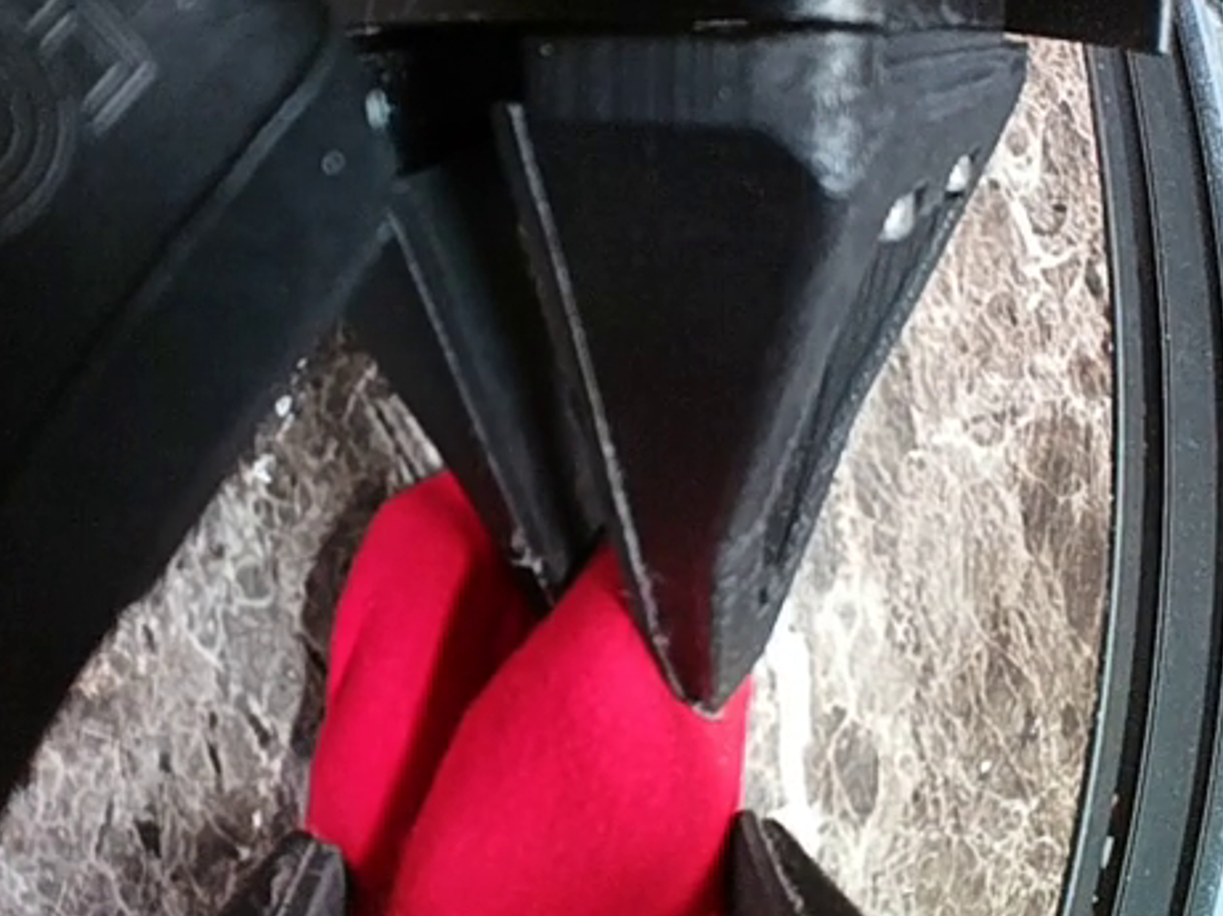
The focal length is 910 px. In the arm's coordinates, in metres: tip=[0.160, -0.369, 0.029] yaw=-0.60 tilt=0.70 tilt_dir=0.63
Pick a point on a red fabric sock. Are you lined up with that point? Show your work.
Red fabric sock: at (529, 813)
Spot straight below the gripper: (530, 856)
Error right in the picture: about -0.002 m
Error up in the picture: about 0.007 m
Picture right, in the arm's axes = (cos(yaw), sin(yaw)) = (cos(-0.60), sin(-0.60)) = (0.825, -0.565)
Picture up, in the arm's axes = (-sin(yaw), cos(yaw)) = (0.565, 0.825)
Move = error right * picture right + error up * picture up = -0.002 * (0.825, -0.565) + 0.007 * (0.565, 0.825) = (0.002, 0.007) m
Target = tip + move = (0.160, -0.369) + (0.002, 0.007) = (0.162, -0.362) m
Distance to move = sqrt(0.002^2 + 0.007^2) = 0.007 m
Lined up (within 0.02 m)? 0.007 < 0.02, so yes
